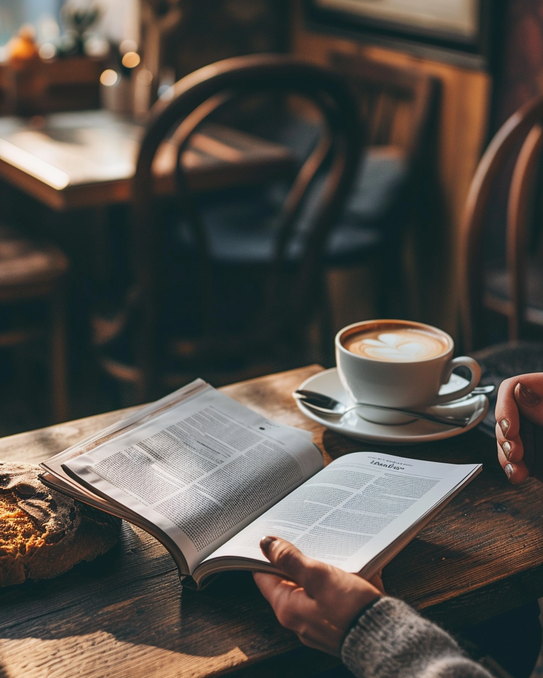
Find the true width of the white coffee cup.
0.095 m.
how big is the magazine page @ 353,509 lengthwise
0.230 m.
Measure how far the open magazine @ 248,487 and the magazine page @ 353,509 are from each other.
0.095 m.
